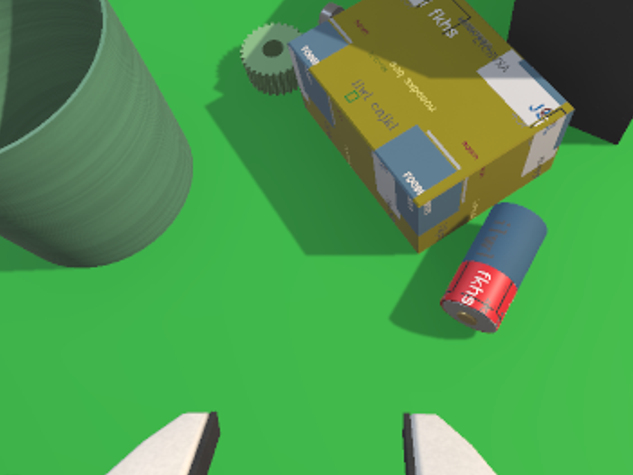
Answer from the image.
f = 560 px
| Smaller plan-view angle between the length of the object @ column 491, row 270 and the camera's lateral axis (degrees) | 58 deg |
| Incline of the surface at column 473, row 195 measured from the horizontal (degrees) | 90 deg |
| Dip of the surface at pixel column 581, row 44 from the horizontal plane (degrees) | 90 deg |
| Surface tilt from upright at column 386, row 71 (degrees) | 90 deg |
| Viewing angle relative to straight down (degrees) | 27 deg |
